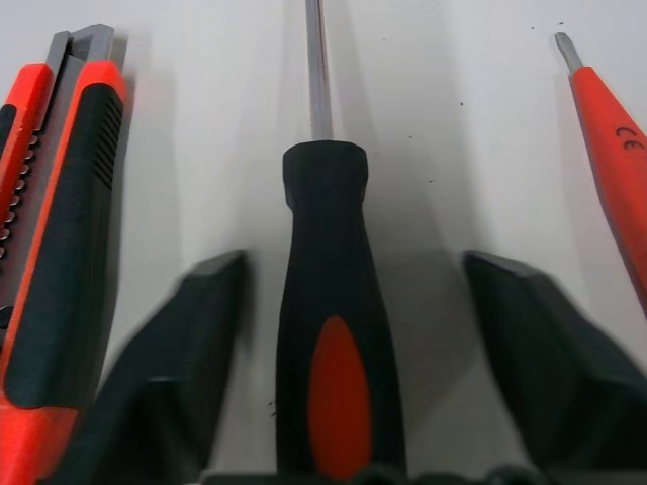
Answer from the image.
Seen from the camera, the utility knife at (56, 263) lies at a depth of 0.094 meters.
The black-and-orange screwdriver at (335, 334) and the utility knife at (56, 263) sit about 0.069 meters from each other.
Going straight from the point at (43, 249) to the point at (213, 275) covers 0.047 meters.
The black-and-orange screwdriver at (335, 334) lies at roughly 0.078 meters from the camera.
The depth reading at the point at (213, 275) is 0.082 meters.
